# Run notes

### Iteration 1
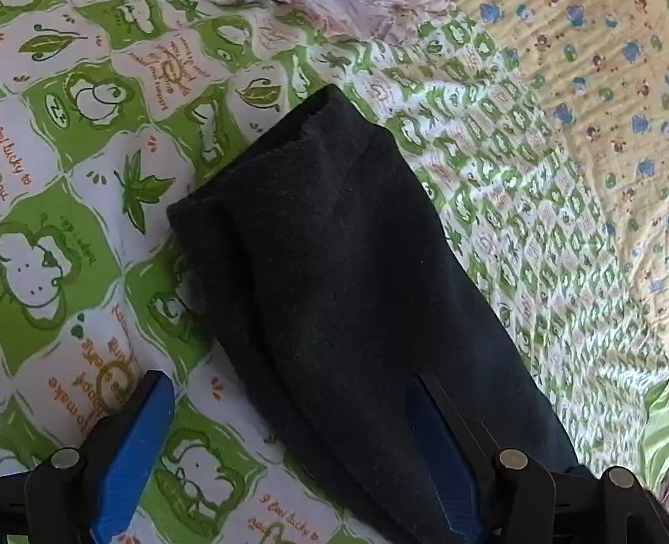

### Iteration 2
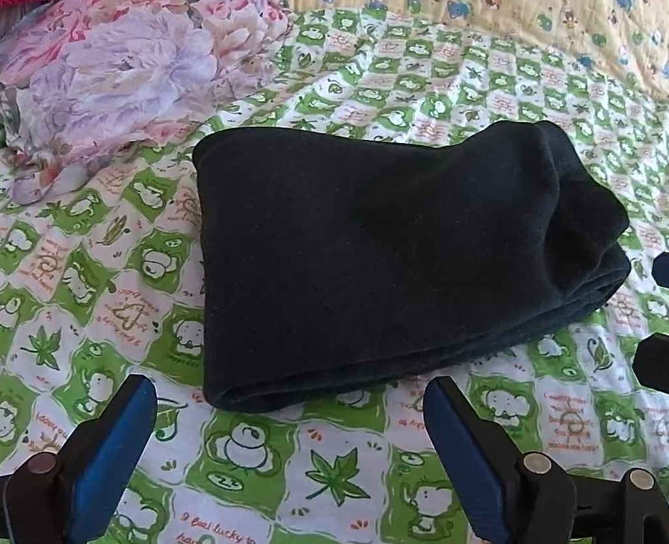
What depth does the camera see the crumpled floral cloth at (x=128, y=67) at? about 12.2 inches
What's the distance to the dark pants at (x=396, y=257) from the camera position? about 7.0 inches
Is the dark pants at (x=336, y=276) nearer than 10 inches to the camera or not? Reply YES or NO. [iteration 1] YES
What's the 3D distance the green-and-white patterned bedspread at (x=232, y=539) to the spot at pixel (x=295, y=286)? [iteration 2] about 4.2 inches
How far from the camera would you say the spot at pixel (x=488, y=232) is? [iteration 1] about 13.5 inches
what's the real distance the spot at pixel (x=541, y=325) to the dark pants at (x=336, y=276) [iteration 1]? about 12.7 inches
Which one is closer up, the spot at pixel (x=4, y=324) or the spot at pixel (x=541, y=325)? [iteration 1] the spot at pixel (x=4, y=324)
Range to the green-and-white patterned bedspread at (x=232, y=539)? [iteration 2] about 5.0 inches
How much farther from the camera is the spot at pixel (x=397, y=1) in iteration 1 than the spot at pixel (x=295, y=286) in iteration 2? 8.8 inches
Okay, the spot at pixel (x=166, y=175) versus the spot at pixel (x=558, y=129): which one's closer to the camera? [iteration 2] the spot at pixel (x=558, y=129)
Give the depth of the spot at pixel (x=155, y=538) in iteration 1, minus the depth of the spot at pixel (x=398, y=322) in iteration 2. -2.8 inches
